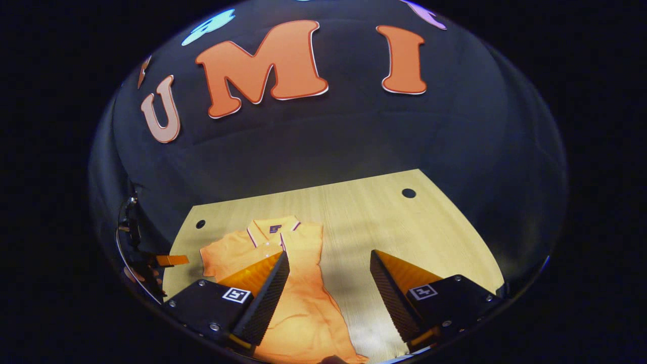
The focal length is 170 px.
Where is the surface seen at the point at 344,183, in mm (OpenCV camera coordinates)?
(78, -11, 628)

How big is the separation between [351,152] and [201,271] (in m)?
0.674

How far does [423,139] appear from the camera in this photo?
1.636 feet

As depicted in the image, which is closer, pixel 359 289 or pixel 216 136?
pixel 359 289

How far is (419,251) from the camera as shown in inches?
13.19

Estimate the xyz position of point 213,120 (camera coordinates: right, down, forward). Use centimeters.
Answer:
(-34.0, -22.8, 37.0)

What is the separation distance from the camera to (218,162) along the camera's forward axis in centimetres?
48.6

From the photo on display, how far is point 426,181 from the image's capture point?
560 mm

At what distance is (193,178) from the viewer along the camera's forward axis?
51.2 centimetres

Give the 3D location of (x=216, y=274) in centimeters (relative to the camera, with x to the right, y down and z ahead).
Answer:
(-31.1, 29.0, 32.2)

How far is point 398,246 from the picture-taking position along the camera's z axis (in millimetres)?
363

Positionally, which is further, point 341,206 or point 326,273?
point 341,206

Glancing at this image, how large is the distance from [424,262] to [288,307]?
0.340m

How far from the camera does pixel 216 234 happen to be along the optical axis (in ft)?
1.519

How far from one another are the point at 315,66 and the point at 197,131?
42.7cm

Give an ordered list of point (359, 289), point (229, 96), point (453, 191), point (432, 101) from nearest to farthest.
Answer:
point (359, 289)
point (229, 96)
point (432, 101)
point (453, 191)

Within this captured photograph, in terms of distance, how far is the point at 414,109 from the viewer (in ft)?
1.332

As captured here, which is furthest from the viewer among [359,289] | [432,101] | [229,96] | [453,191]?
[453,191]

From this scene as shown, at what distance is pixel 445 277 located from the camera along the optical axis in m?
0.245

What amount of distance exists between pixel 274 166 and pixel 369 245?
1.359 feet

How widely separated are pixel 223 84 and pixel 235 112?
11.2cm

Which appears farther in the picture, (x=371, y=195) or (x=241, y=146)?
(x=371, y=195)

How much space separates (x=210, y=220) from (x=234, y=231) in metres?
0.169
